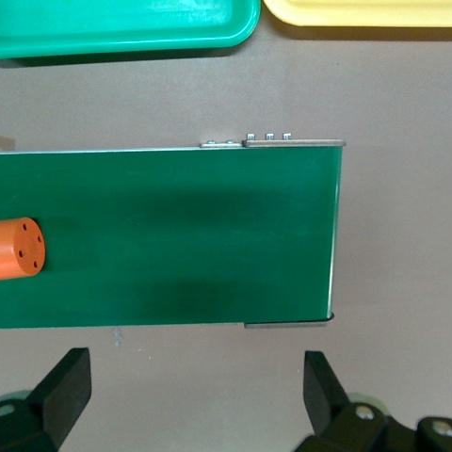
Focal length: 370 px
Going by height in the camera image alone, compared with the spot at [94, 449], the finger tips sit higher.
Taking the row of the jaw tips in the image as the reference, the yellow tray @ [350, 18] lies above it.
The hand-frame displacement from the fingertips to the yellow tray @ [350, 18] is 115 mm to the right, 214 mm up and 156 mm forward.
